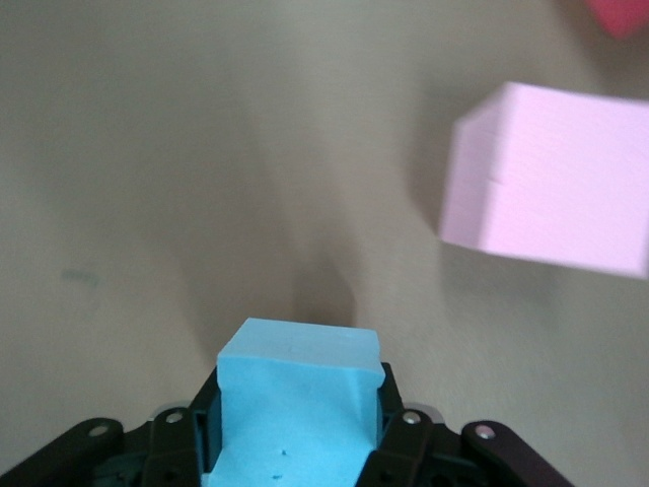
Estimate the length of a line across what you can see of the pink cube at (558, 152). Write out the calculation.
Actual size ≈ 5.9 cm
Endpoints: (542, 261), (567, 93)
Size in the image = √((567 − 542)² + (261 − 93)²) = 170 px
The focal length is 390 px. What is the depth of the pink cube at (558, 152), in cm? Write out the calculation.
Depth = focal length × actual size / size in the image = 390 × 5.9 / 170 = 13.5 cm
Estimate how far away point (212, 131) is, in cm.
19.9
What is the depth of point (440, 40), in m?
0.19
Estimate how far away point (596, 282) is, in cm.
20.3
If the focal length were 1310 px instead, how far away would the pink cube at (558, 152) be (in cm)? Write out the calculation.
Depth = focal length × actual size / size in the image = 1310 × 5.9 / 170 = 45.5 cm
